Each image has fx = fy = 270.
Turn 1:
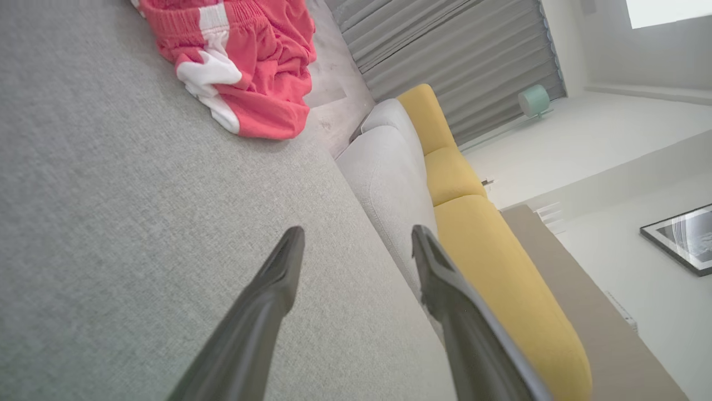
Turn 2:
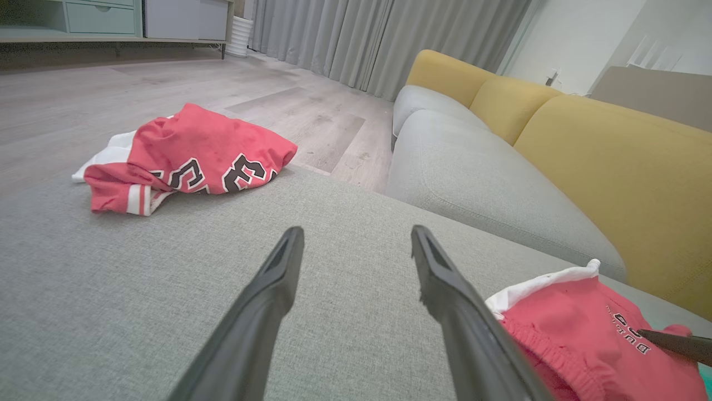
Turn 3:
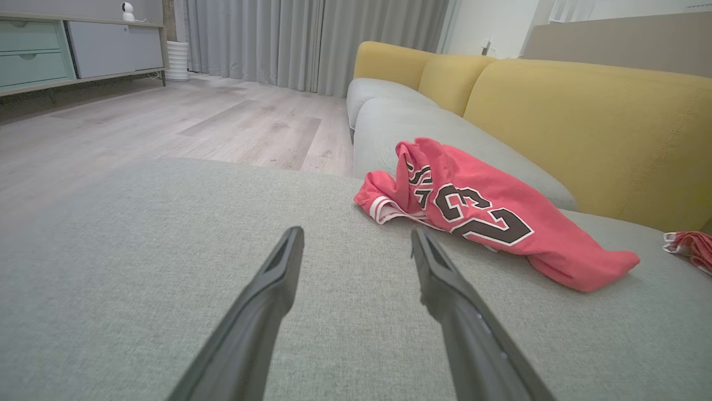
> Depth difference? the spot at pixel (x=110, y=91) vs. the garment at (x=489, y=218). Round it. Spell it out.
One hundred seventy-three centimetres.
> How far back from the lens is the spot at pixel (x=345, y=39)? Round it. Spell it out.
Three hundred twenty-three centimetres.
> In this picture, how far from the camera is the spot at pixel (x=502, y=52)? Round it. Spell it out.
One hundred eighty-four centimetres.
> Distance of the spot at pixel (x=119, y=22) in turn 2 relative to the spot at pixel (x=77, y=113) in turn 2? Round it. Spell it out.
Eighty-six centimetres.
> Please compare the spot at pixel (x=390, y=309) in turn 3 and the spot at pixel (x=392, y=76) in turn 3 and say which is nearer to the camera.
The spot at pixel (x=390, y=309) in turn 3.
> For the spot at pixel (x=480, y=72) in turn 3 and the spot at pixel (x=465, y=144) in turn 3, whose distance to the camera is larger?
The spot at pixel (x=480, y=72) in turn 3.
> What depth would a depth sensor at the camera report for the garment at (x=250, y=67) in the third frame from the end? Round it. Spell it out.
Twenty-two centimetres.
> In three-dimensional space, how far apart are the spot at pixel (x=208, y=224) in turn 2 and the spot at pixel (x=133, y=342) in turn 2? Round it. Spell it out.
Twelve centimetres.
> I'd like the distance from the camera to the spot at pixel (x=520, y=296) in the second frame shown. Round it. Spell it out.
Twenty-five centimetres.
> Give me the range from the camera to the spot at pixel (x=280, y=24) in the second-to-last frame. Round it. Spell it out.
Three hundred twenty-eight centimetres.
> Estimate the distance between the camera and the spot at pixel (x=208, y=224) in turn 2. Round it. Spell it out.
Twenty-five centimetres.
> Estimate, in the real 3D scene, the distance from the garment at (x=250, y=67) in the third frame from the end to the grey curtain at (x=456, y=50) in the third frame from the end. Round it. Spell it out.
Three hundred sixty-nine centimetres.
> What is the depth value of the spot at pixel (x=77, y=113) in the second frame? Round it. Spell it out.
One hundred two centimetres.
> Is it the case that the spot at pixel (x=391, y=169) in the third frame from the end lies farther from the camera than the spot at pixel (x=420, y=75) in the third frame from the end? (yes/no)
No.
